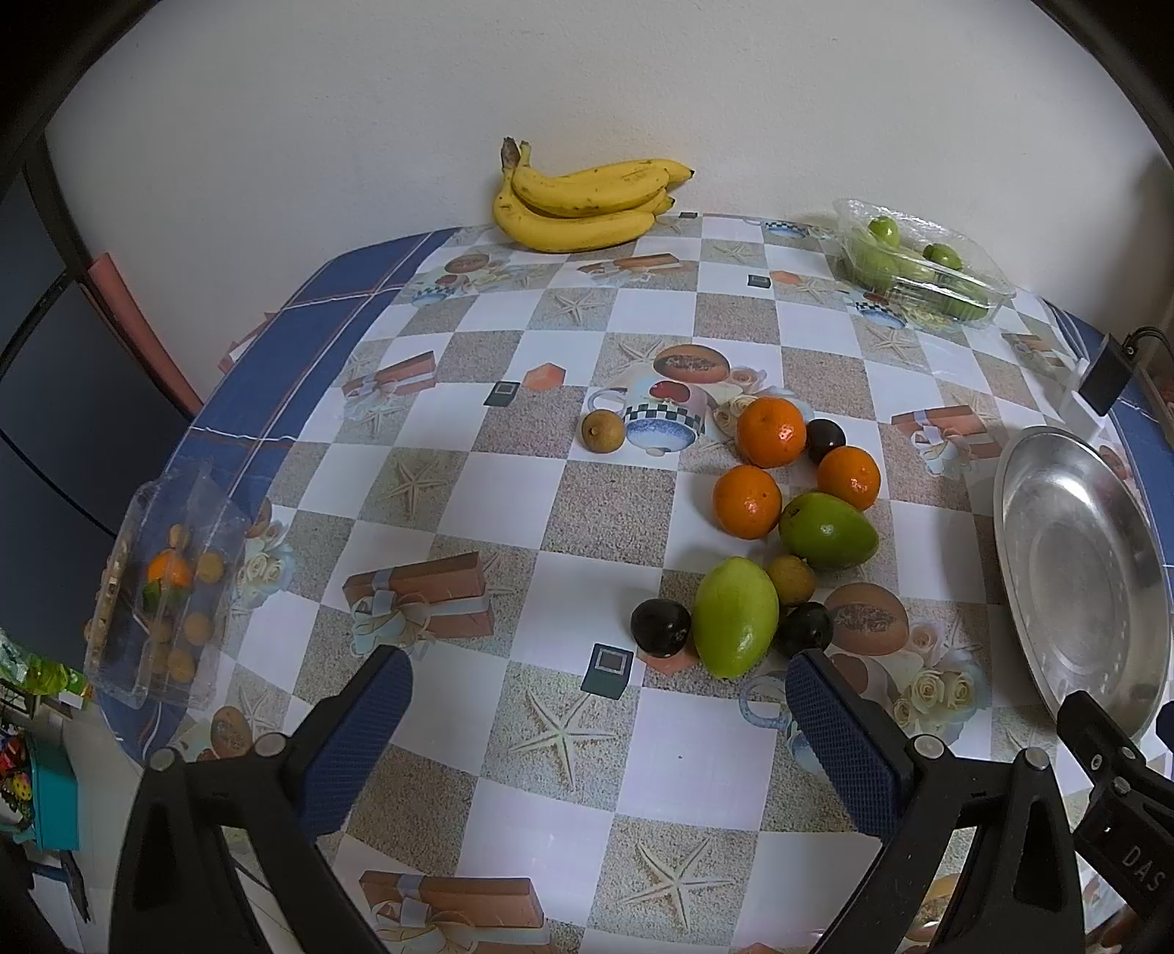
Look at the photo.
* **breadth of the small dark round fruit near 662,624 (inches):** 1.0
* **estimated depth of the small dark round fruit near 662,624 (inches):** 7.6
